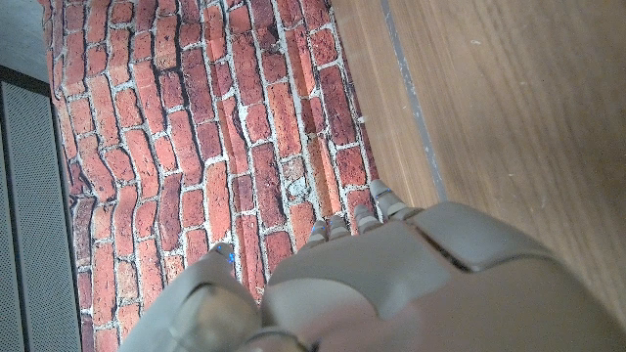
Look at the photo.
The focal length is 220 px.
[request] Check: pixel (309,43) nearer than 90 cm to camera?
[reply] yep
[request] Check: pixel (405,126) nearer than 60 cm to camera?
[reply] yep
[request] Check: pixel (69,59) nearer than 100 cm to camera?
[reply] yep
[request] Check: pixel (200,38) nearer than 30 cm to camera?
[reply] nope
[request] Check: pixel (291,200) nearer than 20 cm to camera?
[reply] nope
[request] Check: pixel (380,129) nearer than 70 cm to camera?
[reply] yep
